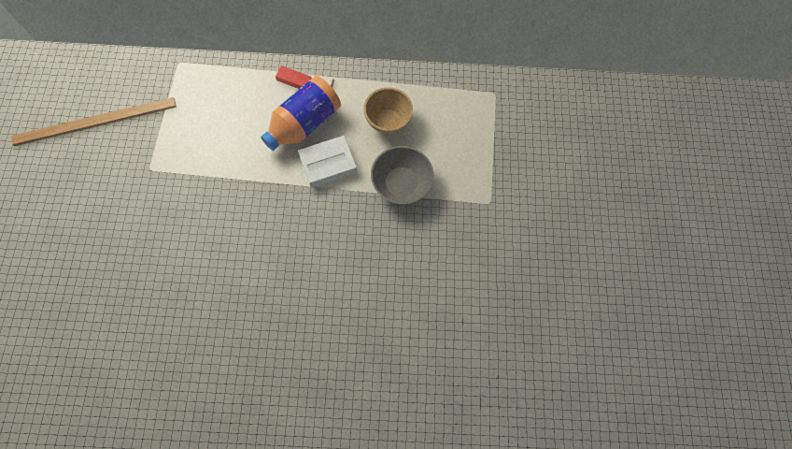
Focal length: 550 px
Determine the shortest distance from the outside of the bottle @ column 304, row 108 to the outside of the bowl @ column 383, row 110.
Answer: About 39 mm.
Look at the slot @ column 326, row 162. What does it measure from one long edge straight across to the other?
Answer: About 13 mm.
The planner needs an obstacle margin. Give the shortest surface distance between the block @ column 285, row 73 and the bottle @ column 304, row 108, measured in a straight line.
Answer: About 15 mm.
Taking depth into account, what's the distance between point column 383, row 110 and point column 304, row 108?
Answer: About 142 mm.
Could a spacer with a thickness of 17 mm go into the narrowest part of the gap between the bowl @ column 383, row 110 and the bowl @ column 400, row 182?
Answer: Yes.
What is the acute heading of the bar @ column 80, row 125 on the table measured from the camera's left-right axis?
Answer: About 17 degrees.
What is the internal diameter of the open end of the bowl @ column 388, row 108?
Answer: About 74 mm.
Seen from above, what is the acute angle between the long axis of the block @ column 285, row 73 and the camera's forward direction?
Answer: About 71 degrees.
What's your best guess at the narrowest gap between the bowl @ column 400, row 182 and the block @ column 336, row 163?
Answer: About 28 mm.
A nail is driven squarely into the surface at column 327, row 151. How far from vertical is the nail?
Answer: About 0 degrees.
